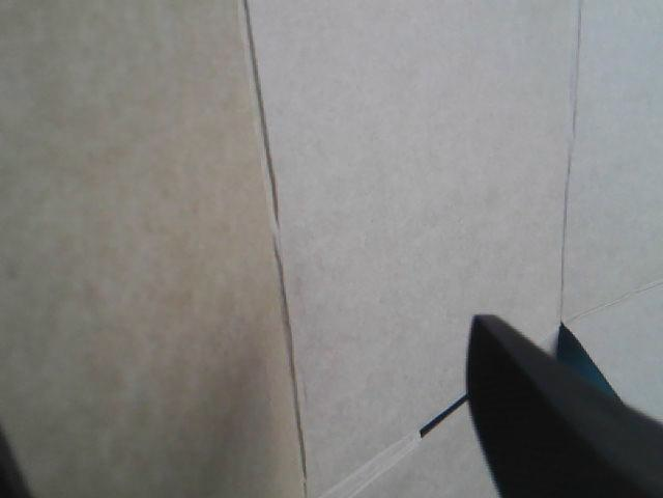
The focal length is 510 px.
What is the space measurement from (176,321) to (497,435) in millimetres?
82

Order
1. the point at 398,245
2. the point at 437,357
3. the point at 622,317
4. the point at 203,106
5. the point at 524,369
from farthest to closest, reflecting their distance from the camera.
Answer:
1. the point at 622,317
2. the point at 437,357
3. the point at 398,245
4. the point at 203,106
5. the point at 524,369

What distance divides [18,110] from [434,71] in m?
0.13

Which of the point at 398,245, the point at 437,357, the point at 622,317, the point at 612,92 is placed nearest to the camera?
the point at 398,245

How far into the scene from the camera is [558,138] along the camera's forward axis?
249mm

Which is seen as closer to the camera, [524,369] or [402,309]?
[524,369]

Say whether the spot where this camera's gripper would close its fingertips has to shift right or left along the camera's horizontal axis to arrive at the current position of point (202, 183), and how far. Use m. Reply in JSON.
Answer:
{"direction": "left", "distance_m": 0.034}

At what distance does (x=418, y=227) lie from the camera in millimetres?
194

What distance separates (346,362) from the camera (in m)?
0.18

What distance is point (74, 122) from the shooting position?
111 mm

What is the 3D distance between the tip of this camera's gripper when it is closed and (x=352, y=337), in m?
0.06

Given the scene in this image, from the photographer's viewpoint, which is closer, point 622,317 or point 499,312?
point 499,312

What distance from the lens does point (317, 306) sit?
0.17 metres

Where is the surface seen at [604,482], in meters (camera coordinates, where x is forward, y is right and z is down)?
(0.064, 0.034, 0.032)

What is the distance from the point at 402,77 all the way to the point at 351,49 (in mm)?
24

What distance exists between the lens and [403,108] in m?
0.18

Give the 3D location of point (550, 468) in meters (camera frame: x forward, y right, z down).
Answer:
(0.080, 0.034, 0.038)

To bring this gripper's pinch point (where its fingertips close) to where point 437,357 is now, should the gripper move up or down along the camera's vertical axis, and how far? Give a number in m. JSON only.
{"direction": "down", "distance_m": 0.026}

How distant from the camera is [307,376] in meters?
0.17

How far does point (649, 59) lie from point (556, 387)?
0.940ft

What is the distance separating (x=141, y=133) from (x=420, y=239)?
11.2cm

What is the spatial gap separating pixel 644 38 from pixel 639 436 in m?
0.29

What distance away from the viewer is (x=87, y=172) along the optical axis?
4.49 inches

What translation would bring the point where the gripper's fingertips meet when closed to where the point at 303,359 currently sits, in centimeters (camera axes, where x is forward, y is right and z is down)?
(4.9, -1.0, 1.3)

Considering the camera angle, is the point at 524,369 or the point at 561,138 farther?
the point at 561,138

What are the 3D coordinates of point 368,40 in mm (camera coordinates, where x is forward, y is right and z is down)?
(160, 13, -57)

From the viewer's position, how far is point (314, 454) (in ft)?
0.59
